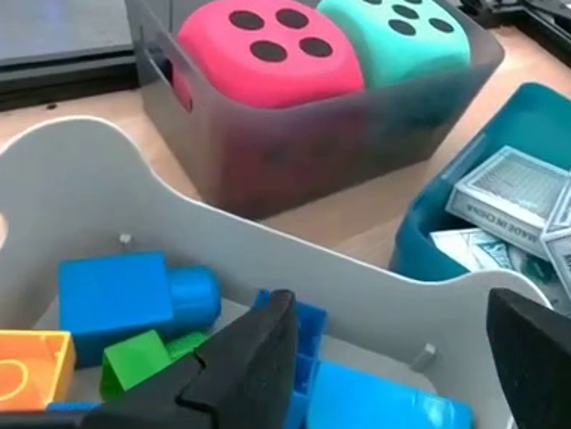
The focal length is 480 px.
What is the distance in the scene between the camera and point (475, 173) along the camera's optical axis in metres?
0.281

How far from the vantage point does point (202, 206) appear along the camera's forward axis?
19.6 centimetres

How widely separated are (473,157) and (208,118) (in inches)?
5.95

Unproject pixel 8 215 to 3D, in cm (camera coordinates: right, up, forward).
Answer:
(-9.3, 0.0, 17.4)

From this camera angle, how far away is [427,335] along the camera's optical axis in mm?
203

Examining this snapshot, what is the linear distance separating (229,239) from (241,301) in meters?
0.038

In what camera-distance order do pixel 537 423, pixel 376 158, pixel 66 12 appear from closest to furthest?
pixel 537 423 < pixel 376 158 < pixel 66 12

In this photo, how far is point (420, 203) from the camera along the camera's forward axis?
0.214m

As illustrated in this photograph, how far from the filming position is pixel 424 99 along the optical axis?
261 mm

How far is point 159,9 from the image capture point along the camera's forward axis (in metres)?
0.255

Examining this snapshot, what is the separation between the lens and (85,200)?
0.652 ft

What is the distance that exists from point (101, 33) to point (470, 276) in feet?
6.213

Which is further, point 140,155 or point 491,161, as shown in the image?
point 491,161

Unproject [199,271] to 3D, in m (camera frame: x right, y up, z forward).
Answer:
(-0.035, -0.024, 0.210)

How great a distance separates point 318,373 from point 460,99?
0.635 ft

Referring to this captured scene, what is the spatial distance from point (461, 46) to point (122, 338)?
0.239 meters

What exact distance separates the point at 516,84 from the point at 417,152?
190 millimetres

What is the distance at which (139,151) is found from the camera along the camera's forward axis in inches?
7.40

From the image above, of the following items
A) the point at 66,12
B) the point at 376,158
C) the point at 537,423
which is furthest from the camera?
the point at 66,12

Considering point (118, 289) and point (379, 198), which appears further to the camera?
point (379, 198)

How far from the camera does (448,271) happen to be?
0.629 ft

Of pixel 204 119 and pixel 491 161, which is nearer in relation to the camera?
pixel 204 119

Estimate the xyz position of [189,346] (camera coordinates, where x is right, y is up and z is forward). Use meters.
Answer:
(-0.035, -0.049, 0.186)
